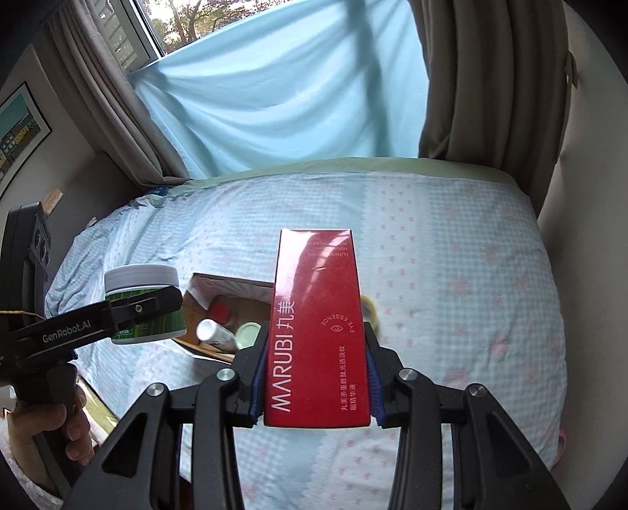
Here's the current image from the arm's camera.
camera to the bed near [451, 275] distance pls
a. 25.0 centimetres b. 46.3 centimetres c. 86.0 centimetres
b
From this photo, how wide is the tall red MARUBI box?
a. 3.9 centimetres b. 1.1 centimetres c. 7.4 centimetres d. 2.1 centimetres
a
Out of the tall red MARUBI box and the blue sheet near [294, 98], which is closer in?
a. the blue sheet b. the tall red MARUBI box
b
